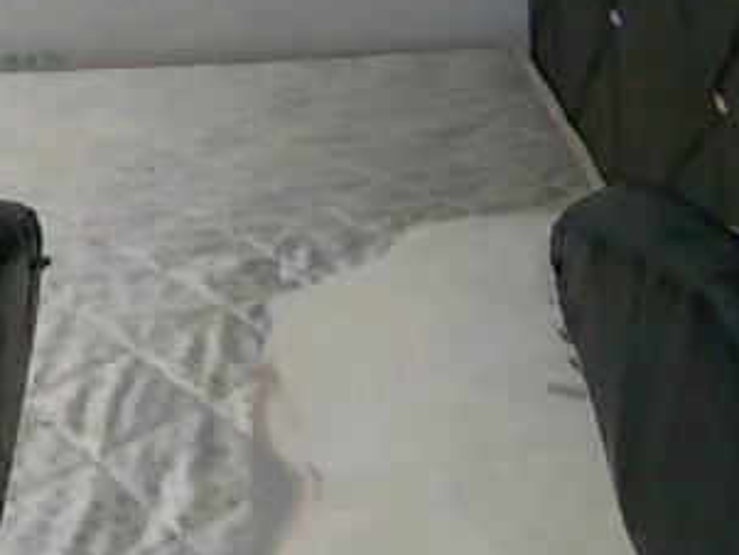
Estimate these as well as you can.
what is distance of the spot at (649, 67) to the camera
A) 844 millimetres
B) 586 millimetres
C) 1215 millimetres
A
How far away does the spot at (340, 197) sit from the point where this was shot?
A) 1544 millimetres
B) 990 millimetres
B
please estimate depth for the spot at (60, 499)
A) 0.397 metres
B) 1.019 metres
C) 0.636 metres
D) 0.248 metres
C
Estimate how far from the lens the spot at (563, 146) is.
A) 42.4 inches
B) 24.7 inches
A
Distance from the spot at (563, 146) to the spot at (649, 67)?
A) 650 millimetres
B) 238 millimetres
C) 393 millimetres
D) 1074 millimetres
B
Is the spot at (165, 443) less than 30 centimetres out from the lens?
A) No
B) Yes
A
